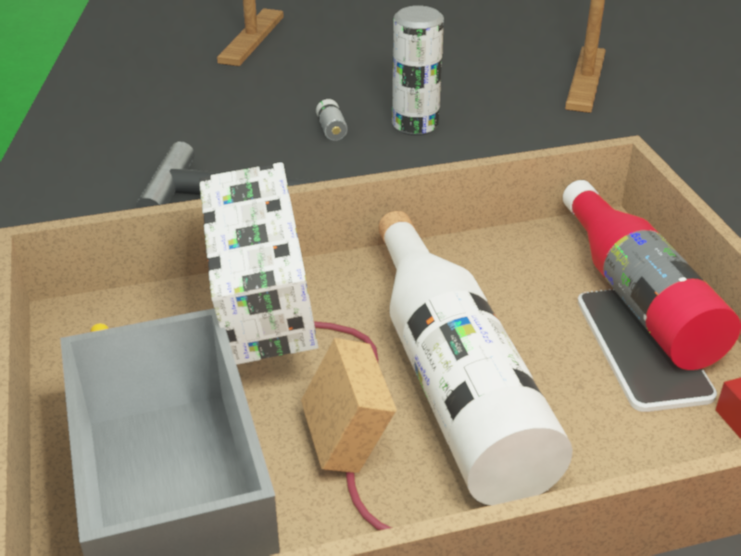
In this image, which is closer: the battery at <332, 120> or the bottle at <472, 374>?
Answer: Going with the bottle.
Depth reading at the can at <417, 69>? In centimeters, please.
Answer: It's 105.6 centimetres away.
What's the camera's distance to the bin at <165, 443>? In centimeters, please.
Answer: The camera is 73.2 centimetres from the bin at <165, 443>.
